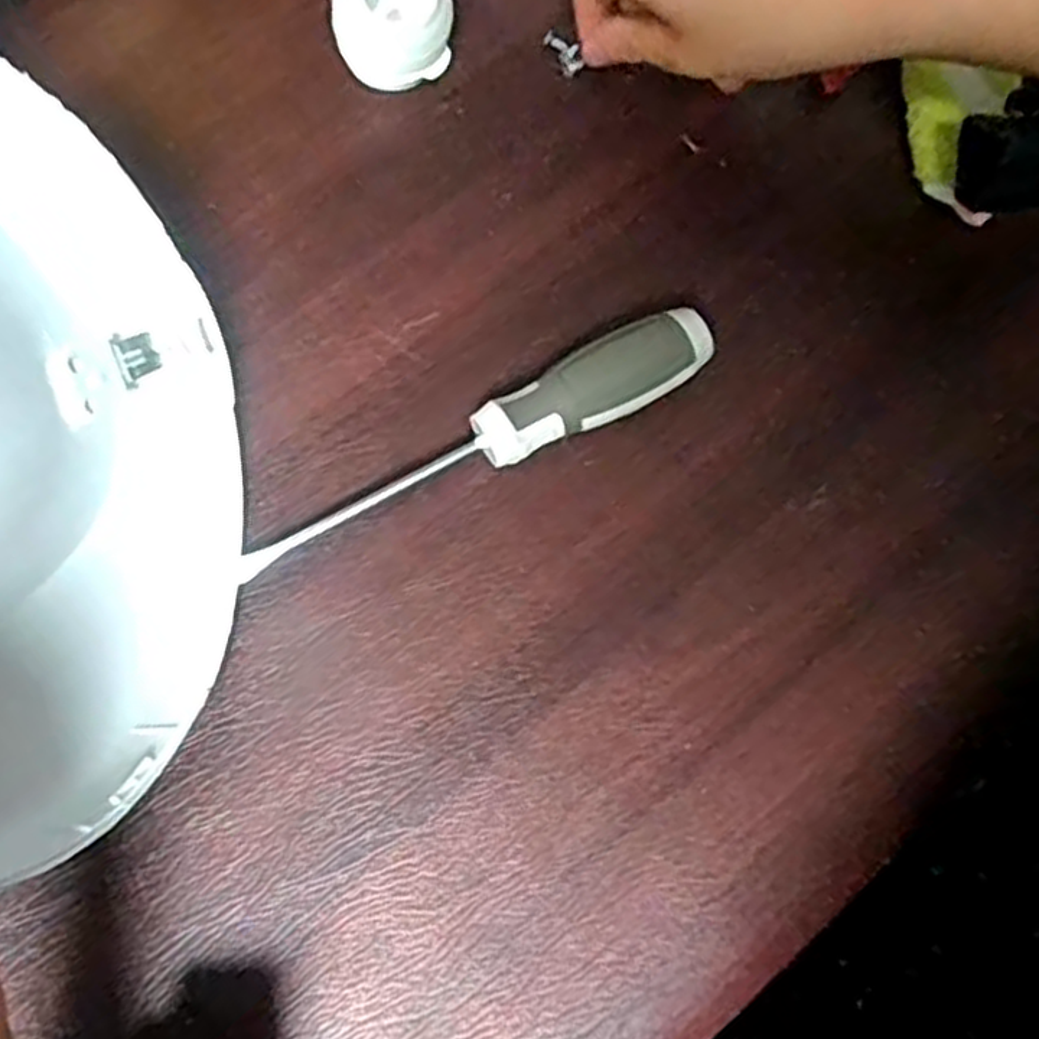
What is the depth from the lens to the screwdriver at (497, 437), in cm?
33.8
